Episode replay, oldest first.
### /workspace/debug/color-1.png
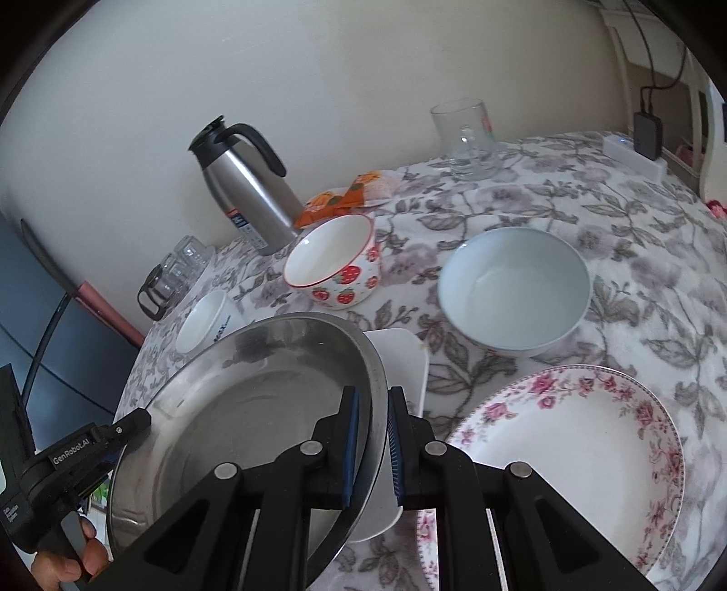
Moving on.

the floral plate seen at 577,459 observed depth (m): 0.128
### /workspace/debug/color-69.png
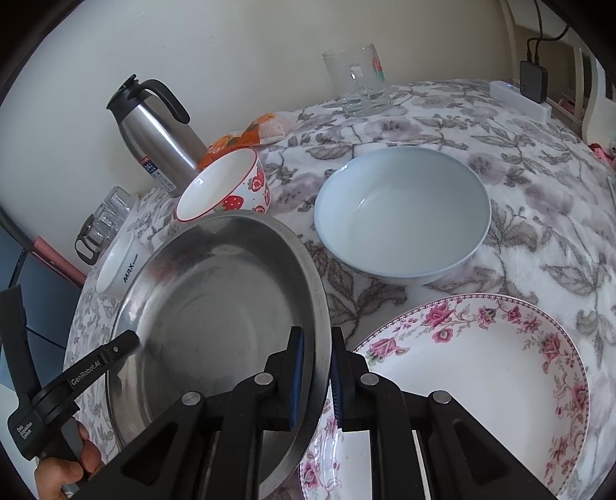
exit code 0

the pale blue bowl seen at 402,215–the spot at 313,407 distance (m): 0.140
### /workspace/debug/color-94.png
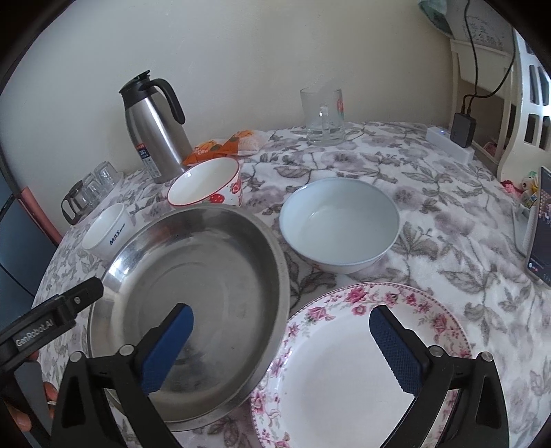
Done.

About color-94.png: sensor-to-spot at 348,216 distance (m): 0.220
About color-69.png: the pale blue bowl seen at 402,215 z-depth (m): 0.163
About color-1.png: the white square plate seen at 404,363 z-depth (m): 0.211
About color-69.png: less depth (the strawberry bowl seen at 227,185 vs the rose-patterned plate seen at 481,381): rose-patterned plate
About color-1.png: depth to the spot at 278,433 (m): 0.164
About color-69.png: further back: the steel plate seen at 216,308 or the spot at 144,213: spot at 144,213
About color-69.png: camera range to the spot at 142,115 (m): 0.273
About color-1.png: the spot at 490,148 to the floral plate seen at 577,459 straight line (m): 0.382
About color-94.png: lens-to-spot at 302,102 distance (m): 0.339
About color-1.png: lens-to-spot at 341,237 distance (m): 0.338
